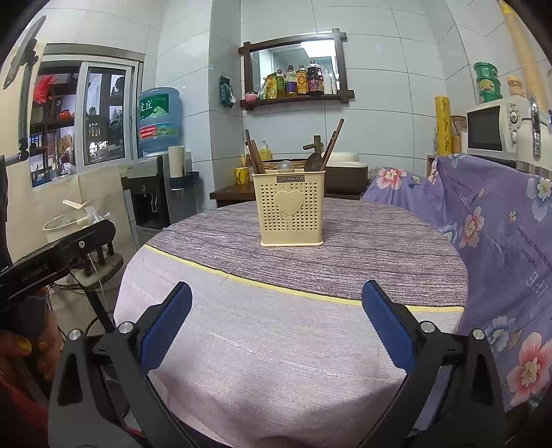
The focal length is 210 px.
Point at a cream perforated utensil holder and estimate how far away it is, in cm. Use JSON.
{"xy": [290, 200], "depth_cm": 41.1}
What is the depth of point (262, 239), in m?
0.45
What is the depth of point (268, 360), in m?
0.19
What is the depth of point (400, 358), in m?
0.06
